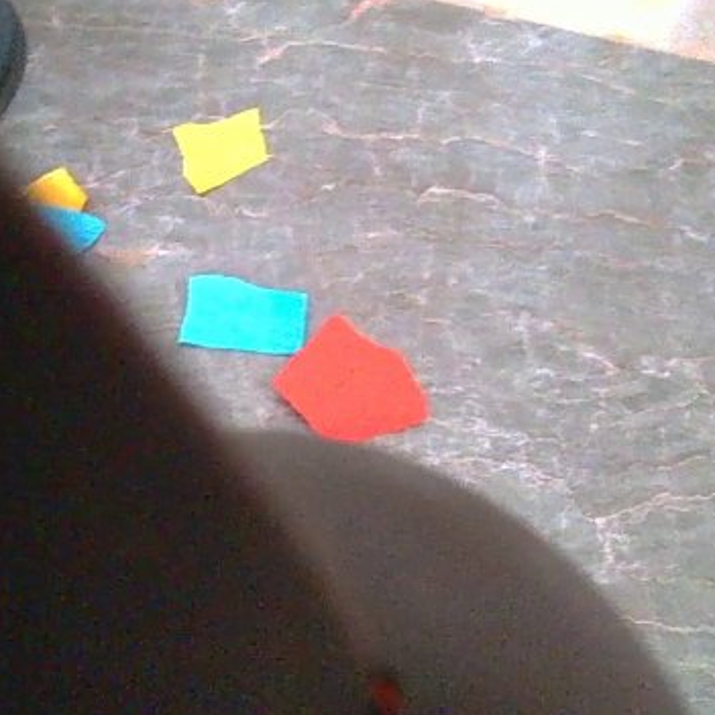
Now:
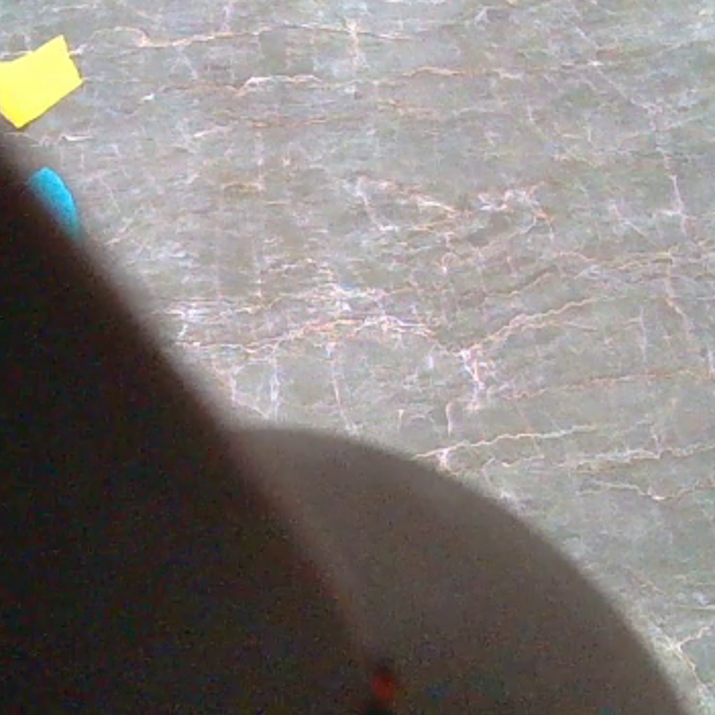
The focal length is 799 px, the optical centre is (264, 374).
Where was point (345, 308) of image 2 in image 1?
[485, 446]
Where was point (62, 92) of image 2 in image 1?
[246, 165]
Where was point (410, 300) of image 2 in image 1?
[553, 452]
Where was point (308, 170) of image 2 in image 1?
[473, 293]
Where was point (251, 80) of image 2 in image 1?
[432, 189]
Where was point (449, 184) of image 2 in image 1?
[613, 338]
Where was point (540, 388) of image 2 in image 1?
[673, 576]
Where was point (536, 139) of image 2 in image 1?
[712, 309]
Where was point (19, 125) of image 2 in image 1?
[200, 190]
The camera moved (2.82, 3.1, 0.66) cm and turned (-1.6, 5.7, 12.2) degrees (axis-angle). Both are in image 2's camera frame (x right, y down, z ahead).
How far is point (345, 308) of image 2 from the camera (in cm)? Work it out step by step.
Match in image 1: (485, 446)
Lens distortion: small
With the camera's turn undone = (485, 446) rotated by (1.6, -5.7, -12.2) degrees = (409, 384)
Shift in y = 384 - 308 = 76 px
Pixels from centre = 384 - 374 = 10 px
Depth = (focal length * move down - pixels from centre * move ahead) / shift = (799 * 3.1 - 10 * 0.66) / 76 = (2476.9 - 6.6) / 76 = 2470.3 / 76 = 32.5 cm
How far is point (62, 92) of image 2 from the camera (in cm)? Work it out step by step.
Match in image 1: (246, 165)
Lens distortion: small
With the camera's turn undone = (246, 165) rotated by (1.6, -5.7, -12.2) degrees = (119, 156)
Shift in y = 156 - 92 = 64 px
Pixels from centre = 156 - 374 = -218 px
Depth = (focal length * move down - pixels from centre * move ahead) / shift = (799 * 3.1 - (-218) * 0.66) / 64 = (2476.9 - (-143.88)) / 64 = 2620.78 / 64 = 40.9 cm
